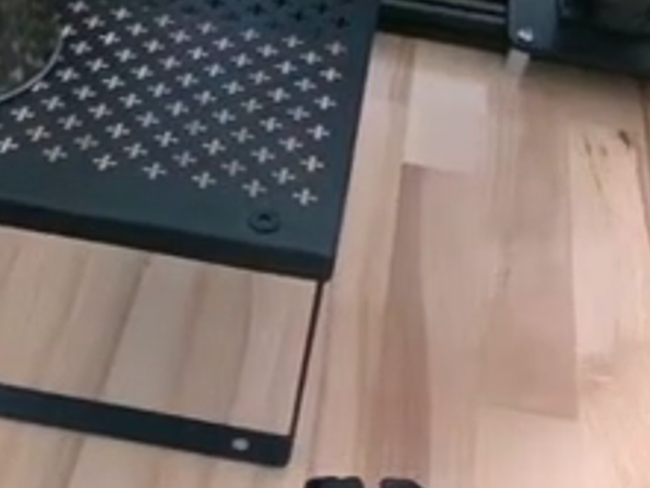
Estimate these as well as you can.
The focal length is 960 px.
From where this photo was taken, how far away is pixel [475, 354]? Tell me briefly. The z-distance from the camera to pixel [475, 354] is 44.8 centimeters.
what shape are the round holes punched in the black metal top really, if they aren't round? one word crosses
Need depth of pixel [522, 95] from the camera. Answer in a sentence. From where the picture was taken, pixel [522, 95] is about 59.4 centimeters away.
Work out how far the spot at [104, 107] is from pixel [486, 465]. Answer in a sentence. The estimated distance from pixel [486, 465] to the spot at [104, 107] is 21.7 centimeters.
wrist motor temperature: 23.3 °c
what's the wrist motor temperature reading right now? 23.3 °c
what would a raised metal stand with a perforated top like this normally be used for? it's normally used to hold things up off the desk, like a monitor or laptop.
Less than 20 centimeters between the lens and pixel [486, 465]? No
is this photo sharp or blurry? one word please blurry
